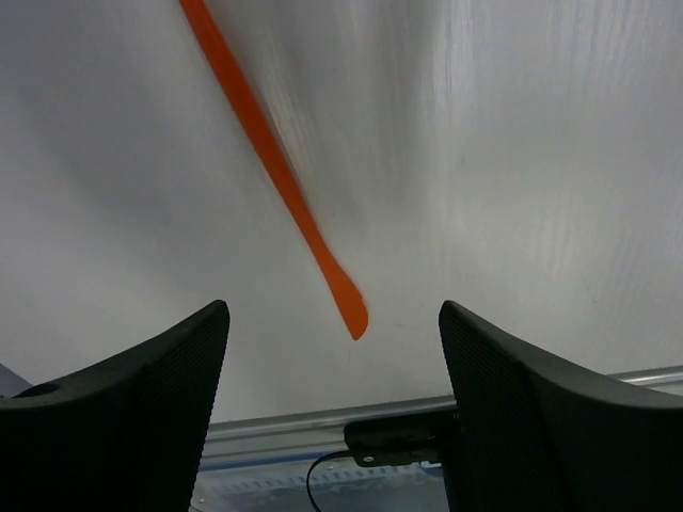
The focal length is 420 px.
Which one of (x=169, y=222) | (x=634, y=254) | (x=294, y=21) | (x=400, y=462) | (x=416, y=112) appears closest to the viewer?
(x=294, y=21)

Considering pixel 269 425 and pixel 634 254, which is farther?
pixel 269 425

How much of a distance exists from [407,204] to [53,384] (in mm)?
132

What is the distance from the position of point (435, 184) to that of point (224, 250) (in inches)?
3.74

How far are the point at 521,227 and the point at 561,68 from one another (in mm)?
69

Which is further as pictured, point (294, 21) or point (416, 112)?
point (416, 112)

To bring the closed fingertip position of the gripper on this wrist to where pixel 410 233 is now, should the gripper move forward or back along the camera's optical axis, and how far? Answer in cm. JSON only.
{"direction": "forward", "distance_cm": 3.3}

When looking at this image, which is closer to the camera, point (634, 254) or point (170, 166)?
point (170, 166)

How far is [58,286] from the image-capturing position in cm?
19.9

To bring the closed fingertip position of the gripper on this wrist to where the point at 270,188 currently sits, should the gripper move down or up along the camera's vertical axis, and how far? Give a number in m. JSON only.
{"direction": "up", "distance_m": 0.046}

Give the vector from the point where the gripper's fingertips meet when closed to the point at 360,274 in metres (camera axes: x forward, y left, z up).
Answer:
(0.051, -0.012, 0.010)

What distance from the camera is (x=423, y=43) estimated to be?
12.7 centimetres

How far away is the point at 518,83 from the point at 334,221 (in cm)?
8.4

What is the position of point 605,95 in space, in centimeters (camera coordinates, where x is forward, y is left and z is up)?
(14.1, -8.9, 5.5)

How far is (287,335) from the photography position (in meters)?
0.234

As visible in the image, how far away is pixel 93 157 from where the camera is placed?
5.95 inches

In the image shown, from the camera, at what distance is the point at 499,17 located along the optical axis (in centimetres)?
12.3

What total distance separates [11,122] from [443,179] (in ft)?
0.506

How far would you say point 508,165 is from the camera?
159 millimetres

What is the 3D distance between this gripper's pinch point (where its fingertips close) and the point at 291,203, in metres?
0.048

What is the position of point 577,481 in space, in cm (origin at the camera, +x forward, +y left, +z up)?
(6.5, -3.7, -3.5)

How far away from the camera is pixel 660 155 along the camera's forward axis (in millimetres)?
158

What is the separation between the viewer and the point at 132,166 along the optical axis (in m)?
0.155

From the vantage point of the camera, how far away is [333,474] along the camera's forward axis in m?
0.381

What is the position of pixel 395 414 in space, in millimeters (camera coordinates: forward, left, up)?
(309, -39, -115)

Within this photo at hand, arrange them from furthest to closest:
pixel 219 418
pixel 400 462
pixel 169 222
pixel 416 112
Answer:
pixel 400 462 > pixel 219 418 > pixel 169 222 > pixel 416 112

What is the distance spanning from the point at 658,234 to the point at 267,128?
17.8 centimetres
